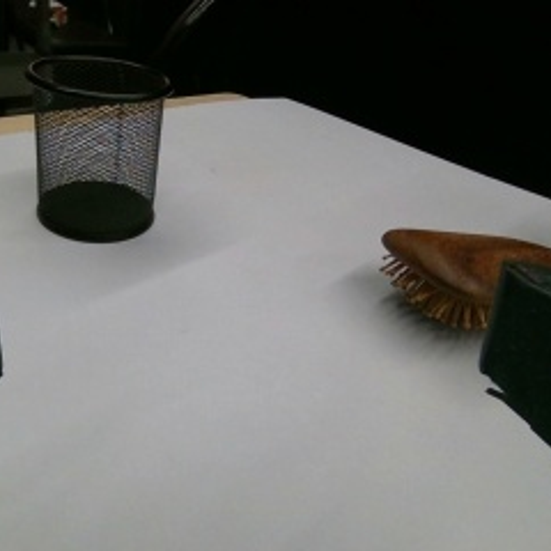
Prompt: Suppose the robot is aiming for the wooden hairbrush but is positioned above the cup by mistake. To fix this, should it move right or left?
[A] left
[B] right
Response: [B]

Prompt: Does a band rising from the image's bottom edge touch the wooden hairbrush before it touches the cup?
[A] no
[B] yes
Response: [B]

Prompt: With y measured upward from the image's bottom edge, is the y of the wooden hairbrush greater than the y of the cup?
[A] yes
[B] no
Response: [B]

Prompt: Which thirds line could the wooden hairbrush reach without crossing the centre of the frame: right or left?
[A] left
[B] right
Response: [B]

